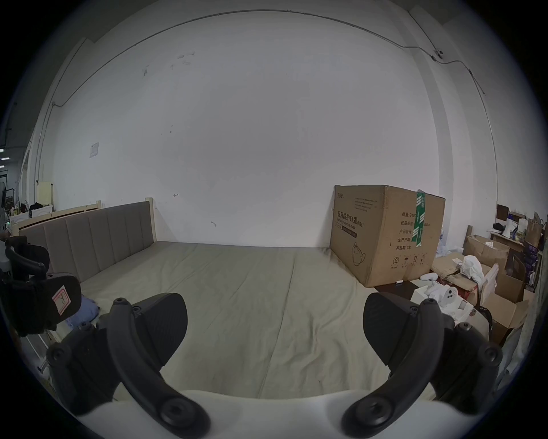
1. Camera-to-point at column 295, row 208 range (cm)? Number only.
120.3
2. Distance of the point at column 201, row 103 relative to the point at column 239, row 196 (cm)? Number only.
85.8
3. Depth estimate for the point at column 183, row 233, please. (Unit: cm) Number only.
120.4
